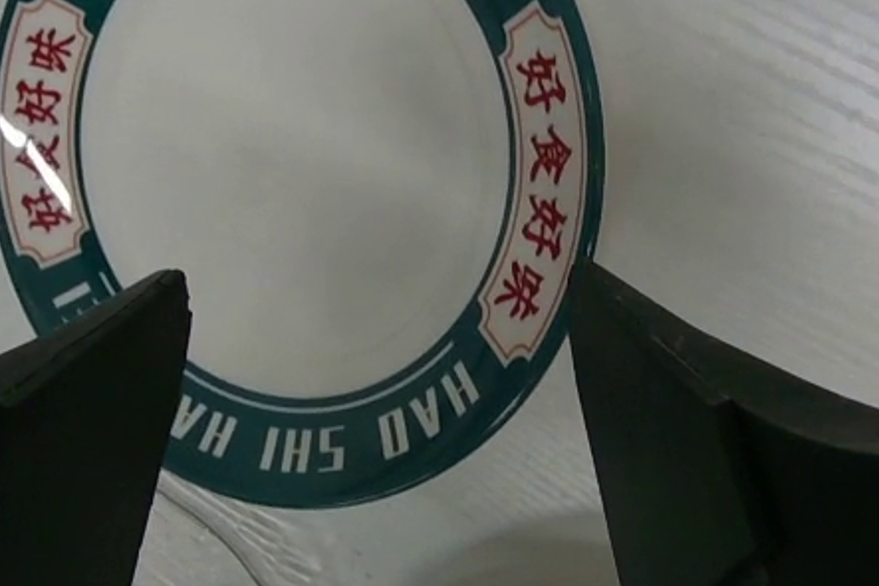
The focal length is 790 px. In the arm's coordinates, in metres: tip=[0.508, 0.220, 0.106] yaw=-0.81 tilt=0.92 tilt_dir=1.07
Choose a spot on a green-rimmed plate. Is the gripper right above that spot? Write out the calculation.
Green-rimmed plate: pixel (302, 157)
Where the gripper would land: (483, 249)
Error right in the image ≈ -0.056 m
Error up in the image ≈ 0.026 m
Image right, in the arm's axes = (cos(yaw), sin(yaw)) = (cos(-0.81), sin(-0.81)) = (0.689, -0.724)
Image up, in the arm's axes = (-sin(yaw), cos(yaw)) = (0.724, 0.689)
Move = error right · image right + error up · image up = -0.056 · (0.689, -0.724) + 0.026 · (0.724, 0.689) = (-0.020, 0.058) m
Target = tip + move = (0.508, 0.220) + (-0.020, 0.058) = (0.488, 0.278) m
Distance to move = √((-0.020)² + 0.058²) = 0.061 m
Lined up (within 0.02 m)? 0.061 ≥ 0.02, so no
